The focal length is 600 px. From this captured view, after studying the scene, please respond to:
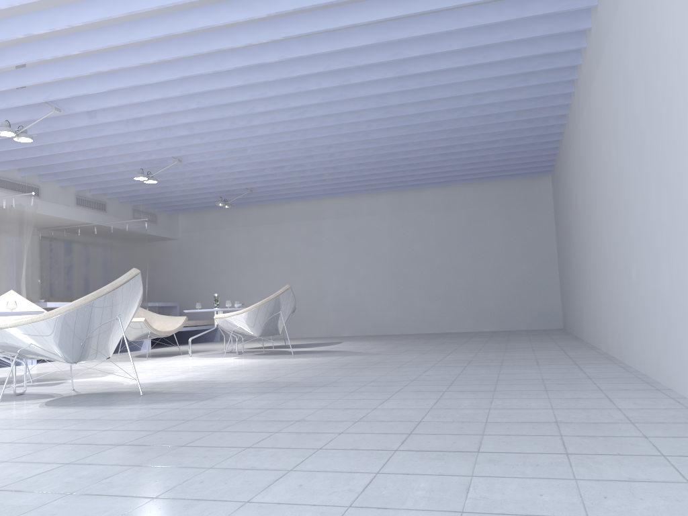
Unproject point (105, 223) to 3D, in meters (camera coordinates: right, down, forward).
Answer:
(-3.70, -0.54, 9.22)

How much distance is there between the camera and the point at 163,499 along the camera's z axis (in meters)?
1.46

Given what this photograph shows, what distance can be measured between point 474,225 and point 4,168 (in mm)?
7085

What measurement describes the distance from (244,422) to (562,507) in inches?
58.1

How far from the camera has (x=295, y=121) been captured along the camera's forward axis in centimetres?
657

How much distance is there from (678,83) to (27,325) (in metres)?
3.33

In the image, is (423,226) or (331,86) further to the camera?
(423,226)

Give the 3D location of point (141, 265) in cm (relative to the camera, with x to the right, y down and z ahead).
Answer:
(-306, 11, 901)

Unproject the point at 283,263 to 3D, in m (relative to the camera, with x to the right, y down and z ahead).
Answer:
(-1.13, 0.11, 11.11)

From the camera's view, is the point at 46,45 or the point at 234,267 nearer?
the point at 46,45

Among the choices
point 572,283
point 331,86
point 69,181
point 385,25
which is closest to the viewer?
point 385,25

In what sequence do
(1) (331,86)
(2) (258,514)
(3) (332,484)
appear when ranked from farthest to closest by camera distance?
1. (1) (331,86)
2. (3) (332,484)
3. (2) (258,514)

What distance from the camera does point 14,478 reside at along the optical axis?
1721 millimetres

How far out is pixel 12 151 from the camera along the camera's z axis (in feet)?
23.6

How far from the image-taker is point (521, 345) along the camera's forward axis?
628cm

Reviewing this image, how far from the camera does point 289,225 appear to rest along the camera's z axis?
11.1 meters

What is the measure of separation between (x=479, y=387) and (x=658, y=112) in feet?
5.24

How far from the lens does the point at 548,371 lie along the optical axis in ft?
12.3

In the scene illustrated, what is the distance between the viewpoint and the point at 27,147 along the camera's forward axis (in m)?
7.14

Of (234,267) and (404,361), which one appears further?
(234,267)

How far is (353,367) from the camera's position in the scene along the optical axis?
15.1 feet

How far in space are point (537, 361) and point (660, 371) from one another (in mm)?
1481

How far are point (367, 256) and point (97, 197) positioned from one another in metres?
4.60
